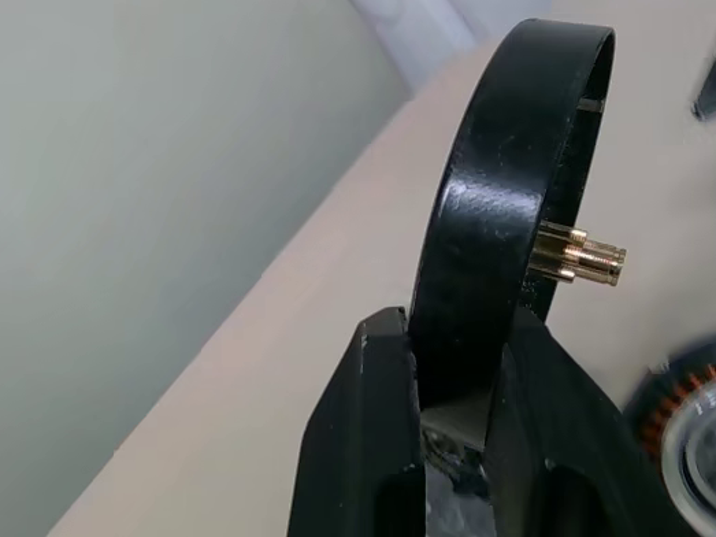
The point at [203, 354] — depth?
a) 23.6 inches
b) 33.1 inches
a
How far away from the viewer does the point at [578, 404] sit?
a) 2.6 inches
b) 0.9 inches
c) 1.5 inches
a
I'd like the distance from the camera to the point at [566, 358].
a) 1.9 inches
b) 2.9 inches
b
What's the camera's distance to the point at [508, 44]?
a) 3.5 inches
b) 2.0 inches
a
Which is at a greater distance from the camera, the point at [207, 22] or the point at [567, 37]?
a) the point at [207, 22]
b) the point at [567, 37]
a
